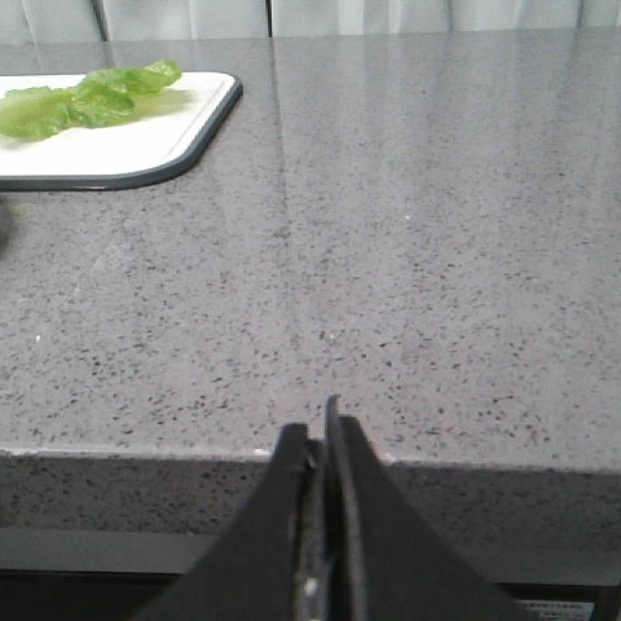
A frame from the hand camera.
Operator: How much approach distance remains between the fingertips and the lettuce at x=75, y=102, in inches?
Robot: 15.0 in
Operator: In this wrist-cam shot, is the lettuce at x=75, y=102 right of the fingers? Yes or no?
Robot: No
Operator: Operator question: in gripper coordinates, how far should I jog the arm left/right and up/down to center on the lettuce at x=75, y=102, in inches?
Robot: 6.9 in left; 1.5 in up
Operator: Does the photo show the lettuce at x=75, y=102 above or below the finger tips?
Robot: Above
